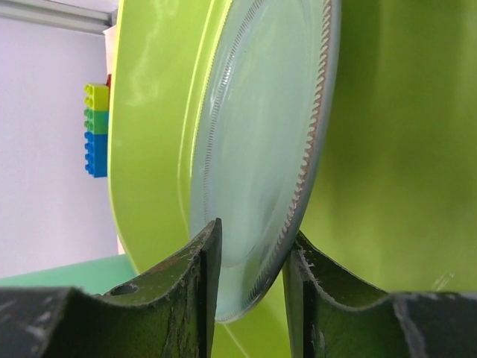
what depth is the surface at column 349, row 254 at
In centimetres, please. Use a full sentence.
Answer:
From where the picture was taken, the surface at column 349, row 254 is about 19.4 centimetres away.
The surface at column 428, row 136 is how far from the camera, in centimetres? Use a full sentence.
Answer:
In this image, the depth of the surface at column 428, row 136 is roughly 15.2 centimetres.
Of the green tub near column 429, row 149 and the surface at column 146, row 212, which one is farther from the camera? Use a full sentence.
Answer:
Of the surface at column 146, row 212 and the green tub near column 429, row 149, the more distant from the viewpoint is the surface at column 146, row 212.
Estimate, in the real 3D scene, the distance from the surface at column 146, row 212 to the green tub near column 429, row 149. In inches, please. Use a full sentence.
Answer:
The real-world distance between the surface at column 146, row 212 and the green tub near column 429, row 149 is approximately 9.7 inches.
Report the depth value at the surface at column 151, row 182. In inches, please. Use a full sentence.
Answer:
The surface at column 151, row 182 is at a depth of 12.4 inches.
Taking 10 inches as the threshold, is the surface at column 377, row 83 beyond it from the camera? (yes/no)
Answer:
No
